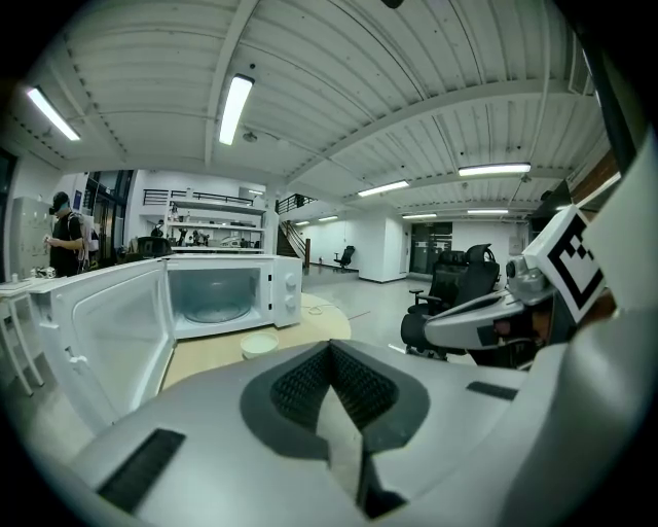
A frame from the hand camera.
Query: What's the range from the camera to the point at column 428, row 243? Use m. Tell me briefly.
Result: It's roughly 5.34 metres from the lens.
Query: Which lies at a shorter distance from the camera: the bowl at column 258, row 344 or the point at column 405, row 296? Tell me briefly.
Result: Pretty sure it's the bowl at column 258, row 344.
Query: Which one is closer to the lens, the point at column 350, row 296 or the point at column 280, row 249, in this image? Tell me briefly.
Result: The point at column 350, row 296 is closer.
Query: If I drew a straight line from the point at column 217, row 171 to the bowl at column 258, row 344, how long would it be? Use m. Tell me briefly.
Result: Around 3.93 metres.
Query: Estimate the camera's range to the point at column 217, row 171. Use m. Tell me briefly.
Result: Maybe 2.68 metres.
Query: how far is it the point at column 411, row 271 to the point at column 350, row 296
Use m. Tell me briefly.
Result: 3.70 metres or so.
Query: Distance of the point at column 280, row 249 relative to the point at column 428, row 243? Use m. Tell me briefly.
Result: Somewhere around 5.87 metres.
